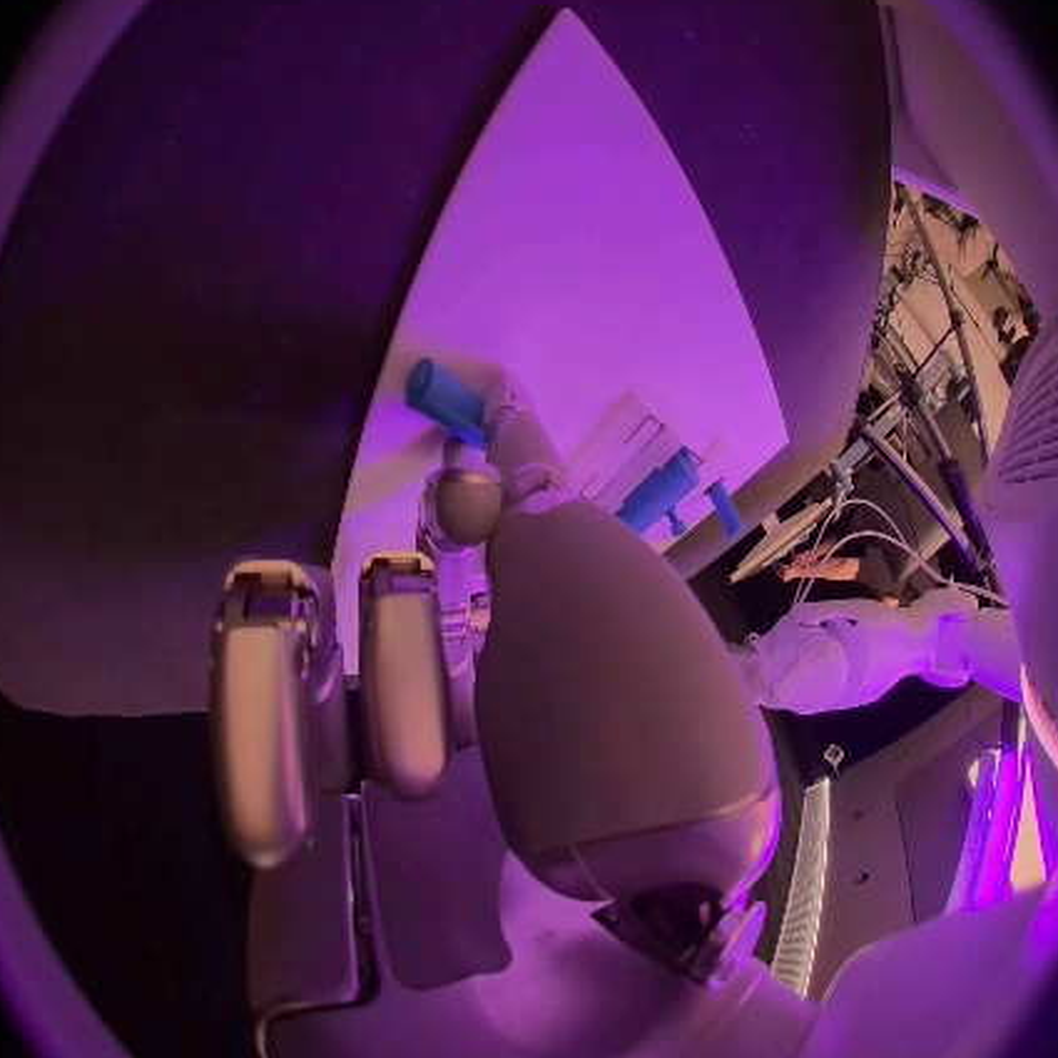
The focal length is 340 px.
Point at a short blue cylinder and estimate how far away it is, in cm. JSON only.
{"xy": [446, 399], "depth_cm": 10.6}
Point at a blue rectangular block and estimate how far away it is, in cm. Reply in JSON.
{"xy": [658, 491], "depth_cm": 19.0}
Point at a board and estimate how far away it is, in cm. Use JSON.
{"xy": [591, 272], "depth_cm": 10.0}
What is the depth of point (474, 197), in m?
0.070
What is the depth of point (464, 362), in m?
0.109
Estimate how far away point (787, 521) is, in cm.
127.8
